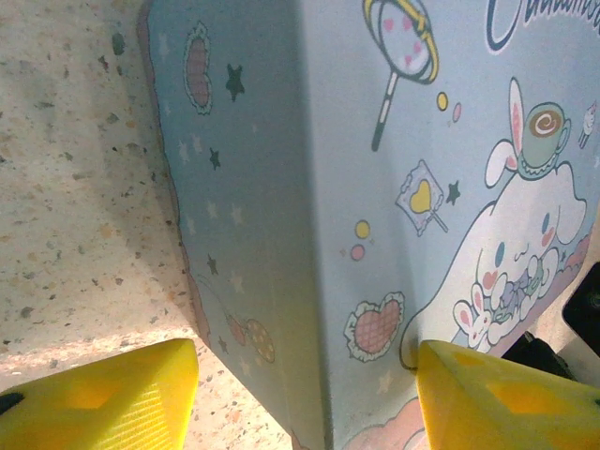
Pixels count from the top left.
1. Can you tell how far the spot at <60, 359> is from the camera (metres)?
Roughly 0.108 m
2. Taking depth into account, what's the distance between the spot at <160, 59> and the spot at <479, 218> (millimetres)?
Roughly 90 mm
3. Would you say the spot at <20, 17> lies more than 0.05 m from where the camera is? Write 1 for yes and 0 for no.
1
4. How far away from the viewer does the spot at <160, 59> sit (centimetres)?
Roughly 9.2 cm
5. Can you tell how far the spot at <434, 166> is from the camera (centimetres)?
Roughly 7.4 cm
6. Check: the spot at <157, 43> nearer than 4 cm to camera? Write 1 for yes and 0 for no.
0
